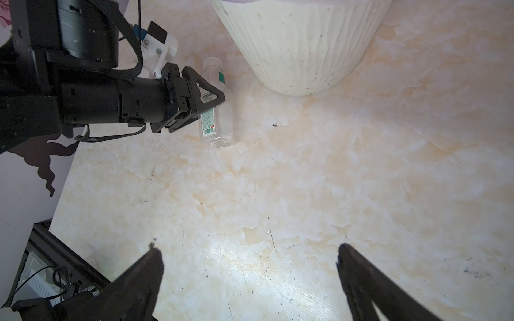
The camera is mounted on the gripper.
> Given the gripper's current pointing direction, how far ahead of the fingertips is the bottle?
24 centimeters
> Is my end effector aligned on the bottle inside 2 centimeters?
no
